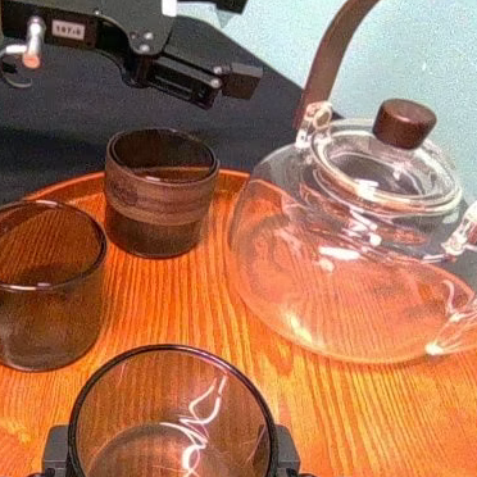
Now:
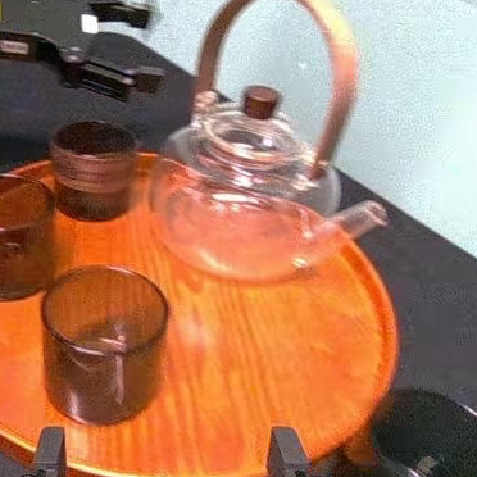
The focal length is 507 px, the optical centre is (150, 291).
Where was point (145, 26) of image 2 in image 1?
[240, 9]
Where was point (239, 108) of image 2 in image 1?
[365, 127]
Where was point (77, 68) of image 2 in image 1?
[148, 62]
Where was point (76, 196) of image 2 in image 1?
[131, 226]
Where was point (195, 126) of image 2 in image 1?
[300, 147]
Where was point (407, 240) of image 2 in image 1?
out of view
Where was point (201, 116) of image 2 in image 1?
[309, 134]
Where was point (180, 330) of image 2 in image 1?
hidden
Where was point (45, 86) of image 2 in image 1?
[101, 78]
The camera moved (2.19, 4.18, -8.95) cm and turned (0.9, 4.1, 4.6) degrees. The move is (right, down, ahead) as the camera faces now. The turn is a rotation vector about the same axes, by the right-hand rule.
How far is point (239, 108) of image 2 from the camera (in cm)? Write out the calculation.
Same point in image 1: (365, 127)
Lens distortion: small
Without the rotation = (365, 127) rotated by (-0.9, -4.1, -4.6) degrees = (310, 125)
Disparity in x = 310 - 239 = 71 px
Pixels from centre = 310 - 150 = 160 px
Depth = (focal length * move right - pixels from centre * move ahead) / disparity = (507 * 2.19 - 160 * (-8.95)) / 71 = (1110.33 - (-1432)) / 71 = 2542.33 / 71 = 35.8 cm
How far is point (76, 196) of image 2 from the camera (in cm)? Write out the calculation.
Same point in image 1: (131, 226)
Lens distortion: small
Without the rotation = (131, 226) rotated by (-0.9, -4.1, -4.6) degrees = (90, 237)
Disparity in y = 237 - 196 = 41 px
Pixels from centre = 237 - 291 = -54 px
Depth = (focal length * move down - pixels from centre * move ahead) / disparity = (507 * 4.18 - (-54) * (-8.95)) / 41 = (2119.26 - 483.3) / 41 = 1635.96 / 41 = 39.9 cm
